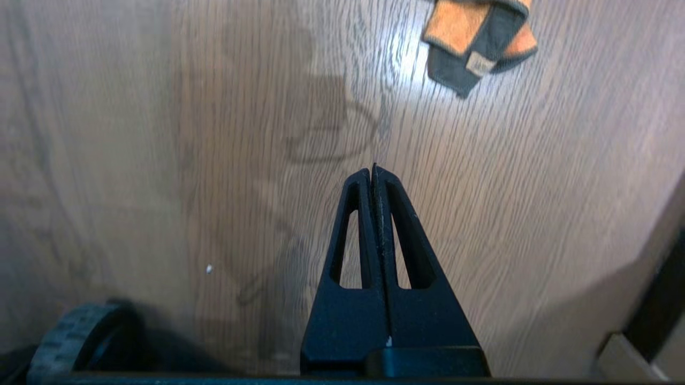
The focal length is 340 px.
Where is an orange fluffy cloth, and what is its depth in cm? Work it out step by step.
Location: (479, 36)
Edges: (429, 48), (537, 48)
Span in the image = 537 - 429 = 108 px
Actual span ≈ 10.3 cm
Distance = focal length * actual span / span in the image = 340 * 10.3 / 108 = 32.4 cm
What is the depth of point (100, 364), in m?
0.422
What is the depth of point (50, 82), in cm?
39.3
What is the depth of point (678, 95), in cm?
38.3
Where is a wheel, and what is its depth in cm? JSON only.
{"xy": [93, 341], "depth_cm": 42.2}
